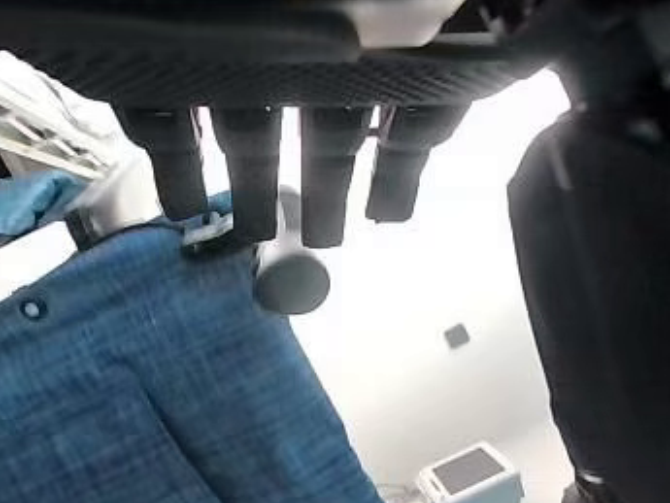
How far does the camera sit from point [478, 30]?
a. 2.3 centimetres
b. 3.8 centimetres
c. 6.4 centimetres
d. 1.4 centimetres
c.
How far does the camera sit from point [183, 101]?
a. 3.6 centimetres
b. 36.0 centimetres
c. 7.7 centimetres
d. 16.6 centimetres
c.
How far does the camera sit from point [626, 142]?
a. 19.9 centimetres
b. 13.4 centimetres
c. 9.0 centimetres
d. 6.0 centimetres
d.
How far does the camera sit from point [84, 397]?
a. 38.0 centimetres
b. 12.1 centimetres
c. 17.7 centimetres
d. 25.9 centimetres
a.
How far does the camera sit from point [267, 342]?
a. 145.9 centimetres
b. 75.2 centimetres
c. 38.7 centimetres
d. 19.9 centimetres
c.
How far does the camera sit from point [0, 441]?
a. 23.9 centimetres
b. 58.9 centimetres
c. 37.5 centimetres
c.
